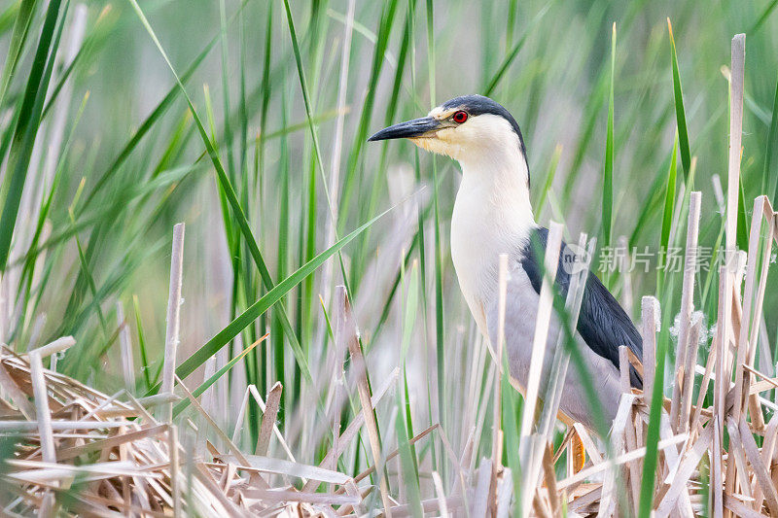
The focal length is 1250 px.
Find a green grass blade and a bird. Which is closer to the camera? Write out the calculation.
Green grass blade: pixel (262, 306), depth ≈ 113.3 cm
Bird: pixel (516, 237), depth ≈ 157.5 cm
Comparison: 113.3 < 157.5
Answer: green grass blade
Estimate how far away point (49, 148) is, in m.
1.434
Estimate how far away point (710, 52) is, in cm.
170.9
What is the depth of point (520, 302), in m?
1.552
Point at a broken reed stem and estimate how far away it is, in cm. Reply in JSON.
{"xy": [499, 368], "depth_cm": 110.7}
